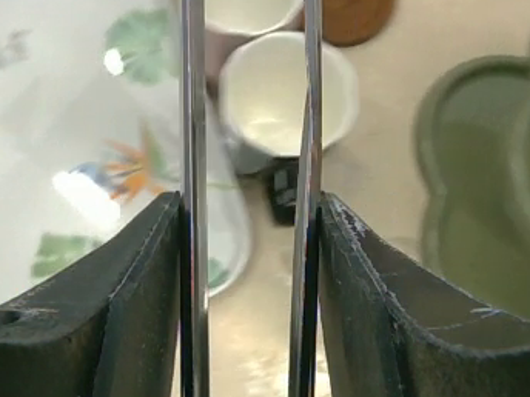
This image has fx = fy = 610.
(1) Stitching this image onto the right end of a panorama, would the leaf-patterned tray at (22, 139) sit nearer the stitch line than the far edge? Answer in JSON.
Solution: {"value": "yes"}
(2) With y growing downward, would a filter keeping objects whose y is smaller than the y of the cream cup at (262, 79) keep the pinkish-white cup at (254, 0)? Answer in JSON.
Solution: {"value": "yes"}
